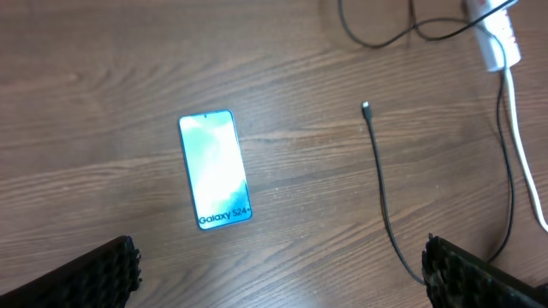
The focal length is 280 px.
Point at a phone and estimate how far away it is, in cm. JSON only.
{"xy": [217, 182], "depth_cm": 38.2}
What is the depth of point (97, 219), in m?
0.35
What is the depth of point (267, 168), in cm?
40.9
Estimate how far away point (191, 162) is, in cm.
37.7
